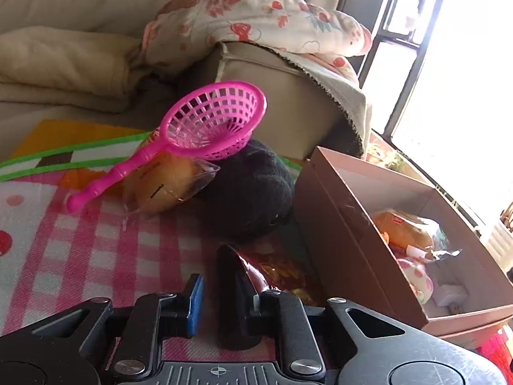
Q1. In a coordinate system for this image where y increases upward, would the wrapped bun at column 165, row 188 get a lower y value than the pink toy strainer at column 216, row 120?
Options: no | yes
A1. yes

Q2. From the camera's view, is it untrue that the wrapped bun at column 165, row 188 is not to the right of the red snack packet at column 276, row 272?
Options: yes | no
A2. no

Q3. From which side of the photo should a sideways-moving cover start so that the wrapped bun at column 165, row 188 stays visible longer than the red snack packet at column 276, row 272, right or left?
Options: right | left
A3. right

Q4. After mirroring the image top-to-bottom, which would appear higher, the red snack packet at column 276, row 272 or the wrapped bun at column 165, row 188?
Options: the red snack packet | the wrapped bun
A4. the red snack packet

